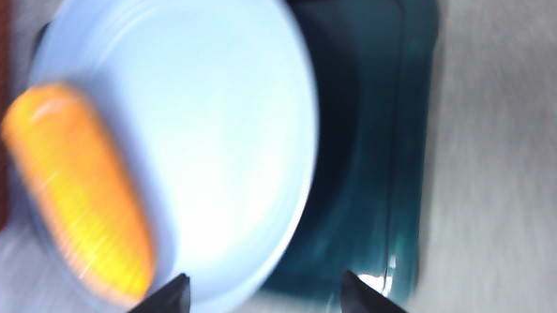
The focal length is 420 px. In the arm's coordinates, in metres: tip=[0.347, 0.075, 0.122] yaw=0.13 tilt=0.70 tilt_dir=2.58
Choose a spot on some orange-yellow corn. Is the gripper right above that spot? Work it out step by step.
Orange-yellow corn: at (62, 148)
Going straight down, the gripper lands at: (367, 257)
Gap right in the image: about -0.153 m
Gap up in the image: about 0.053 m
Image right, in the arm's axes = (cos(yaw), sin(yaw)) = (cos(0.13), sin(0.13)) = (0.992, 0.130)
Image up, in the arm's axes = (-sin(yaw), cos(yaw)) = (-0.130, 0.992)
Move = gap right * image right + gap up * image up = -0.153 * (0.992, 0.130) + 0.053 * (-0.130, 0.992) = (-0.159, 0.033) m
New position = tip + move = (0.347, 0.075) + (-0.159, 0.033) = (0.188, 0.108) m
Length of the move = sqrt((-0.159)^2 + 0.033^2) = 0.162 m
Lined up (within 0.02 m)? 0.162 >= 0.02, so no
